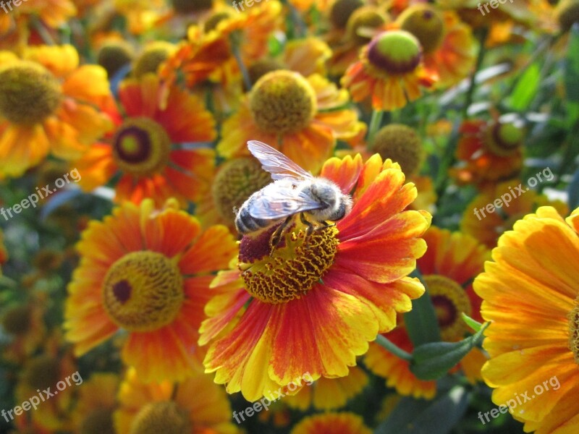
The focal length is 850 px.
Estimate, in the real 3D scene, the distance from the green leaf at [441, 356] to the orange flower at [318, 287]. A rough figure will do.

20 mm.

